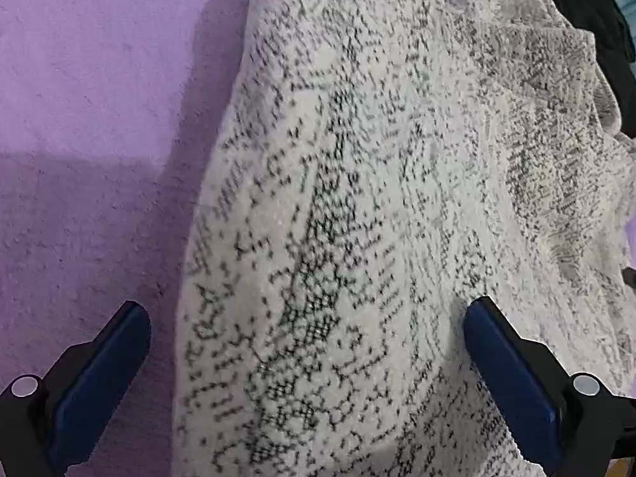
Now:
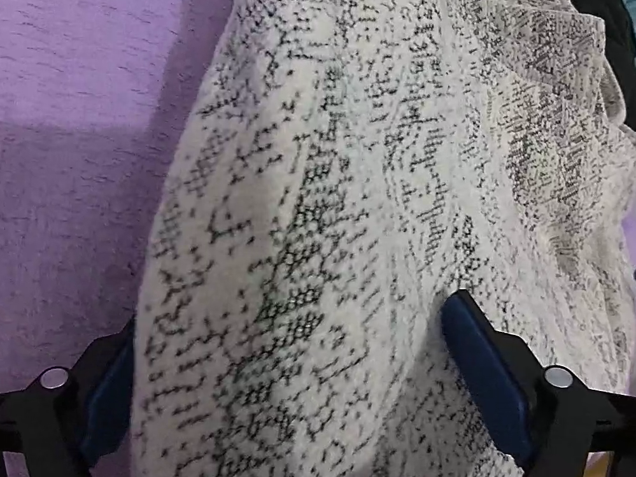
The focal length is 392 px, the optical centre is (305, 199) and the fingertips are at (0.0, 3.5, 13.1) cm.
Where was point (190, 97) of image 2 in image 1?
[210, 132]
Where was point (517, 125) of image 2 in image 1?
[514, 141]
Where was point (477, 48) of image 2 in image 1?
[473, 70]
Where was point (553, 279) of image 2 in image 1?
[555, 286]
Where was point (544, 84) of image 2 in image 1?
[539, 100]
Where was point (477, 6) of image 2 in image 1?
[472, 29]
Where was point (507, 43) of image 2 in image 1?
[501, 63]
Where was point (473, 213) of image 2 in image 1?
[479, 227]
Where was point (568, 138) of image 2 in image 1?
[564, 150]
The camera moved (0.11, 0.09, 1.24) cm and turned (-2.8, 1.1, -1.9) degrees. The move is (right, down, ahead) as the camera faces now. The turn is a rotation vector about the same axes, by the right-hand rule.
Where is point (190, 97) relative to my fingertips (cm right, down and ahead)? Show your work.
Same point in image 1: (210, 132)
Lens distortion: too large to triangulate
Depth by eye ≈ 12.4 cm
Right of the camera ≈ -3.9 cm
Down from the camera ≈ -3.4 cm
From the fingertips = (right, down, depth) − fingertips = (-3.9, -3.4, 12.4) − (0.0, 3.5, 13.1) = (-3.9, -6.9, -0.7) cm
If I closed now, would that point be between the fingertips? no
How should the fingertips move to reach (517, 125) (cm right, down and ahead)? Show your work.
Same point in image 1: (514, 141)
Lens distortion: too large to triangulate
Depth by eye ≈ 20.1 cm
Right of the camera ≈ 12.3 cm
Down from the camera ≈ -4.3 cm
From the fingertips = (right, down, depth) − fingertips = (12.3, -4.3, 20.1) − (0.0, 3.5, 13.1) = (12.3, -7.8, 7.0) cm
If I closed now, would that point be between the fingertips? no
